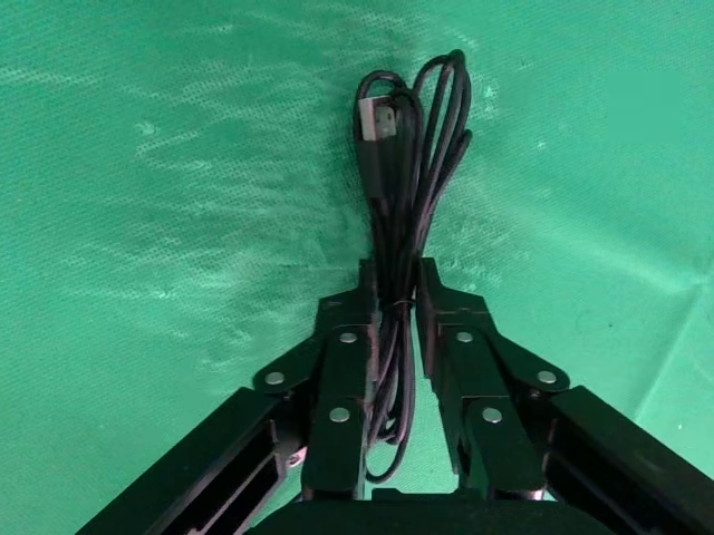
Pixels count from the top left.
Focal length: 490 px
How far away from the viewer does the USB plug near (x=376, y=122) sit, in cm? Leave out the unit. 15.0
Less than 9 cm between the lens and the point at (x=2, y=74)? nope
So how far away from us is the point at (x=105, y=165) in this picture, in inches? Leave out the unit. 5.5
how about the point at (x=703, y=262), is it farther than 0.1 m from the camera yep
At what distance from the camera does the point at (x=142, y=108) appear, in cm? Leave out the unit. 13.7
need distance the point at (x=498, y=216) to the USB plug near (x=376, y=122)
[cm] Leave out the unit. 6.0
